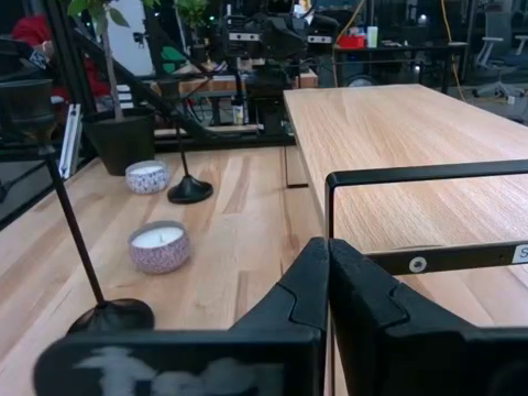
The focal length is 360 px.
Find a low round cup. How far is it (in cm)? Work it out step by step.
Position in the image: (155, 260)
Edge pixels: (130, 247), (189, 247)
Size in pixels = 189 - 130 = 59 px
Real size ≈ 5.9 cm
Depth = focal length · real size / size in pixels = 360 · 5.9 / 59 = 36.0 cm
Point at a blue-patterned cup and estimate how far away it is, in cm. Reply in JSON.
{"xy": [145, 174], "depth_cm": 54.0}
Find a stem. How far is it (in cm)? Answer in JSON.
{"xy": [105, 34], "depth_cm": 54.7}
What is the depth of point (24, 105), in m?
0.212
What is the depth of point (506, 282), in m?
0.343
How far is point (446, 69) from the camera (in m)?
4.300
